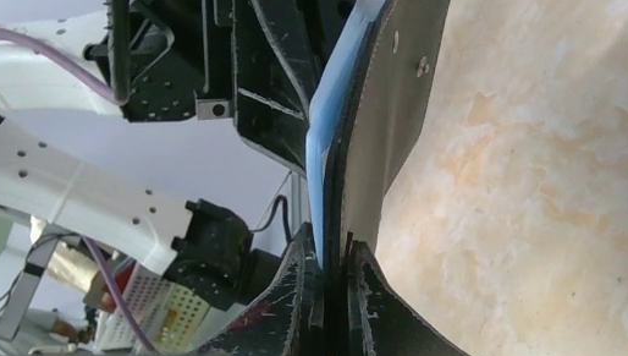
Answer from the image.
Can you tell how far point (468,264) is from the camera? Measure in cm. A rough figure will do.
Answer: 34 centimetres.
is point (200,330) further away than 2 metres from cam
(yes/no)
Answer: No.
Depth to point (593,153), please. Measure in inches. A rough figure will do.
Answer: 11 inches.
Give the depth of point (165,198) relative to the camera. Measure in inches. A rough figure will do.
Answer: 21 inches.
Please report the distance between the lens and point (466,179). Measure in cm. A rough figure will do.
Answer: 38 centimetres.
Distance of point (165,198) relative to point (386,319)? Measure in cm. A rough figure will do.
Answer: 47 centimetres.
